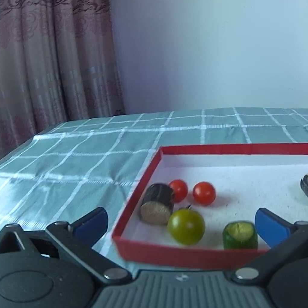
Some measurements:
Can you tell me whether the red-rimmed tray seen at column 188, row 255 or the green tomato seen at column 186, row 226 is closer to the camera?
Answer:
red-rimmed tray
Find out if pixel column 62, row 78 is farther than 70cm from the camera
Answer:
Yes.
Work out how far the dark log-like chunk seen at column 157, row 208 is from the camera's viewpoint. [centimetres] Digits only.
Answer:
22.1
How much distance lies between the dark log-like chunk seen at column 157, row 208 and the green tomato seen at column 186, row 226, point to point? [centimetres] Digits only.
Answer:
4.1
